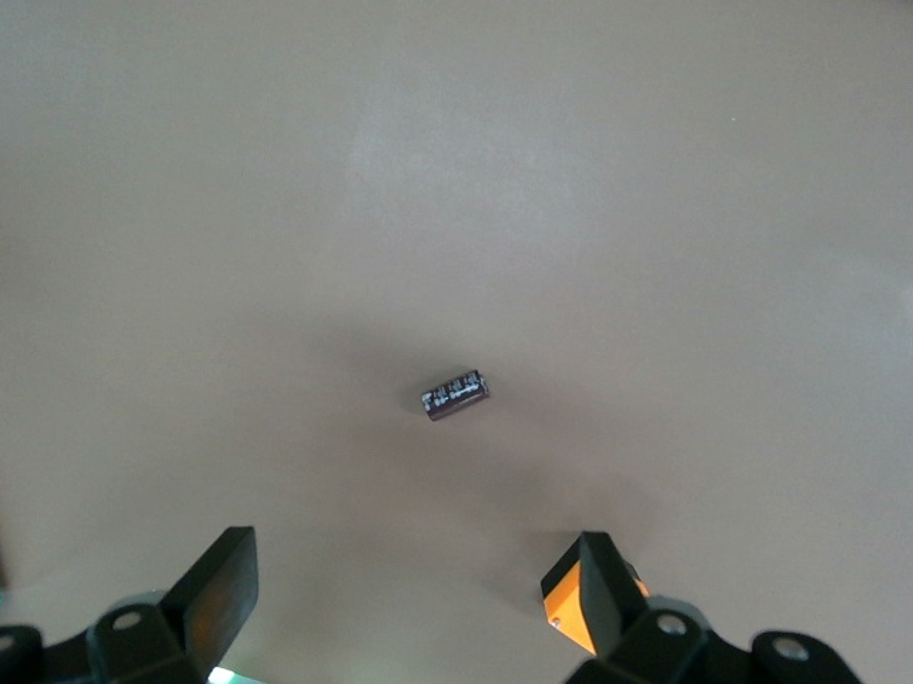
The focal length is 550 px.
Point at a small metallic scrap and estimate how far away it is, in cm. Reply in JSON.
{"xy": [464, 391], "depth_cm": 53.0}
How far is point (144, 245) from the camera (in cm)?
53.7
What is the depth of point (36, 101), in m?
0.516
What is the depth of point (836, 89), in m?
0.503
